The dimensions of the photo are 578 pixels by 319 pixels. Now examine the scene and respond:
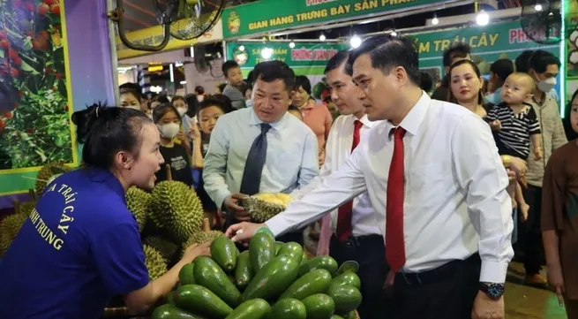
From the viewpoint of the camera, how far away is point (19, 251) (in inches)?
69.2

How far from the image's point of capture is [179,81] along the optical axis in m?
16.4

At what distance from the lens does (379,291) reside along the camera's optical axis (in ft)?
7.83

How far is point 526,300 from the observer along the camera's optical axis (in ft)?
15.2

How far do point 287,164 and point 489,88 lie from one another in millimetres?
3546

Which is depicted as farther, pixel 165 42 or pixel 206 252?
pixel 165 42

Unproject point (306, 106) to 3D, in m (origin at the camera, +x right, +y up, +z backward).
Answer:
(0.19, 0.58, -6.11)

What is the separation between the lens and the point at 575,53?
6.19 meters

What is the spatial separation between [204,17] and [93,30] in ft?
1.90

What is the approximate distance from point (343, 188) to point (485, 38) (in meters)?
6.61

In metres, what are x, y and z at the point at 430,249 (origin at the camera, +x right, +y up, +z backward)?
(0.52, -0.33, -2.06)

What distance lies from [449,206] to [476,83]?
76.4 inches

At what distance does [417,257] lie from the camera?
2.09 m

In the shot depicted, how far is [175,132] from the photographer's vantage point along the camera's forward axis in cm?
439

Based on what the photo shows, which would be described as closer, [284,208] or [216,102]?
[284,208]

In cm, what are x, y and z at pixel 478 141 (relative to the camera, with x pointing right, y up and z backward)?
(67, 6, -197)

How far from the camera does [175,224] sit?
2.20 m

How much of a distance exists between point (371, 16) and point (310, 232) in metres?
3.87

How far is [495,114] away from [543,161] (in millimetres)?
834

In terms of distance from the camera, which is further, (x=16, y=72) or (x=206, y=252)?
(x=16, y=72)

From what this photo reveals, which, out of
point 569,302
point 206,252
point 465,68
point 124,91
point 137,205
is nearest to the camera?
point 206,252

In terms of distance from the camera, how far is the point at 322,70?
421 inches

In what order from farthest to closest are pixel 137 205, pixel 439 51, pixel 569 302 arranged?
pixel 439 51
pixel 569 302
pixel 137 205
